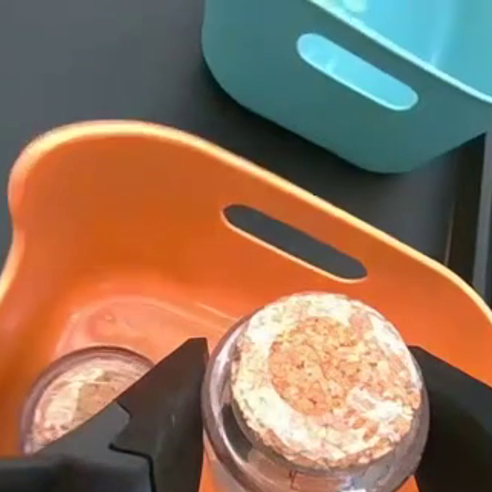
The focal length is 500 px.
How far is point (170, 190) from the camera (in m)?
0.139
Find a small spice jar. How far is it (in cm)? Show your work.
Pixel: (313, 382)
Endpoints: (207, 443), (424, 389)
Apparent size = √((424 − 207)² + (443 − 389)²) = 224 px
Actual size ≈ 3.5 cm
Distance = focal length × actual size / apparent size = 500 × 3.5 / 224 = 7.8 cm
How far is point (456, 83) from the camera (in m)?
0.169
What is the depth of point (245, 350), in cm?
7.8
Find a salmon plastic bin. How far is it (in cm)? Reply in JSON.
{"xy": [133, 274], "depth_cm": 18.0}
